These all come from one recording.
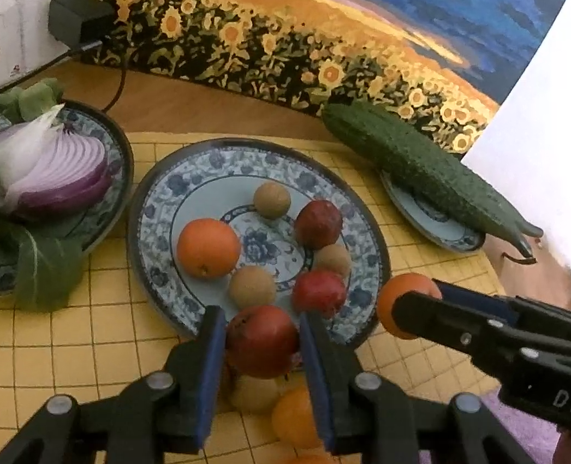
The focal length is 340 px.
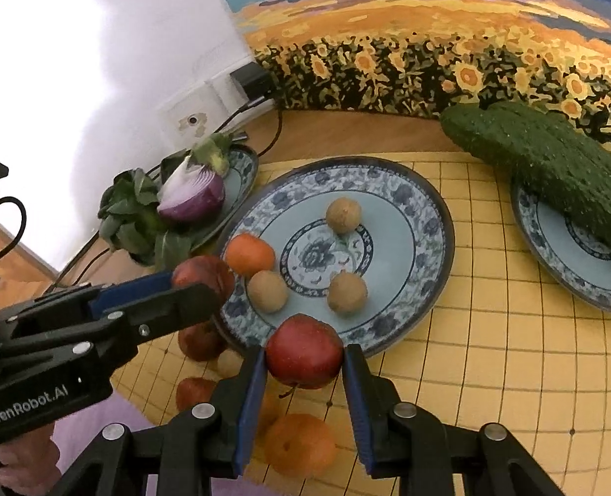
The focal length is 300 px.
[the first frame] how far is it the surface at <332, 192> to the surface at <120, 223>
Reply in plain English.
Taking depth into account, the surface at <332, 192> and the surface at <120, 223> are 16.2 centimeters apart.
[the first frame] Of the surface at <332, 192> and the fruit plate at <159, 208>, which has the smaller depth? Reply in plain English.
Comparing the surface at <332, 192> with the fruit plate at <159, 208>, the nearer to the camera is the fruit plate at <159, 208>.
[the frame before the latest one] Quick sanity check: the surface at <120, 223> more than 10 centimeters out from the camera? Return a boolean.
True
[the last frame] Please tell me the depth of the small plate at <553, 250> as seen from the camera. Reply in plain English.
The small plate at <553, 250> lies at roughly 14.8 centimeters from the camera.
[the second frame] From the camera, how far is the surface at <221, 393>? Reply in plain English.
The camera's distance to the surface at <221, 393> comes out to 8.4 centimeters.
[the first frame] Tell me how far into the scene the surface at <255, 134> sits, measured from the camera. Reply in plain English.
Judging by eye, the surface at <255, 134> is 30.7 centimeters from the camera.
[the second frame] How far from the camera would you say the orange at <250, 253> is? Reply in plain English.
The orange at <250, 253> lies at roughly 20.2 centimeters from the camera.
